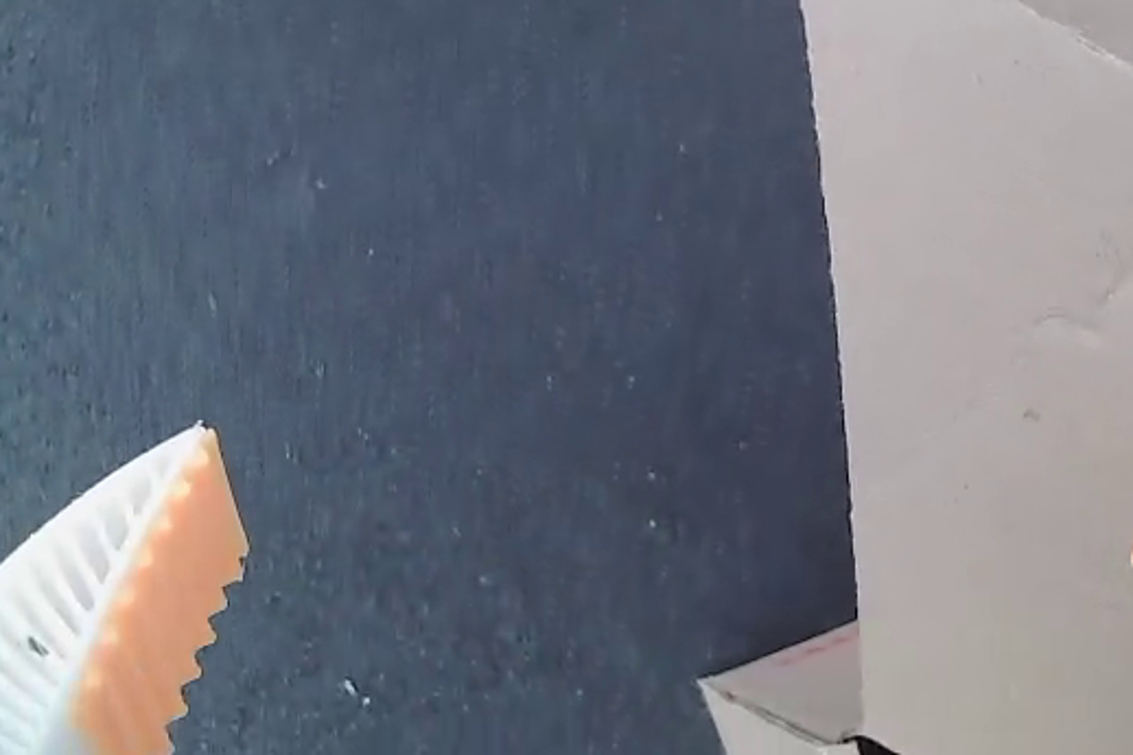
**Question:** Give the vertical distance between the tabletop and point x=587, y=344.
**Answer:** ~0 millimetres

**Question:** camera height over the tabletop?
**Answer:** ~262 millimetres

